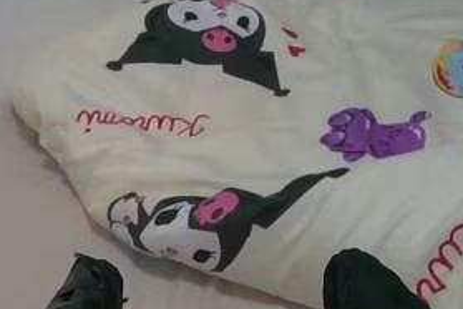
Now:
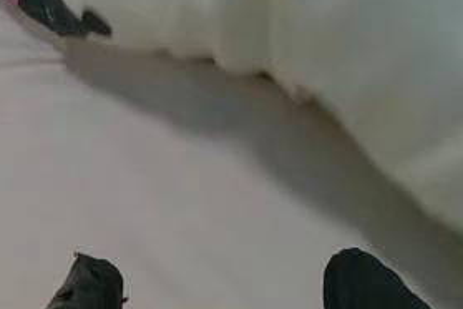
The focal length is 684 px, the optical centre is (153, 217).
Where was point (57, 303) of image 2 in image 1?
on the gripper
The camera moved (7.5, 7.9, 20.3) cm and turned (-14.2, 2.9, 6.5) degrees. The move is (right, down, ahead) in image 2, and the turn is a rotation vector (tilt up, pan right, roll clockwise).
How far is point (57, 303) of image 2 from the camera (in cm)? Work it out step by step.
In image 1: it moves with the camera, so can't triangulate
Depth ≈ 9.3 cm
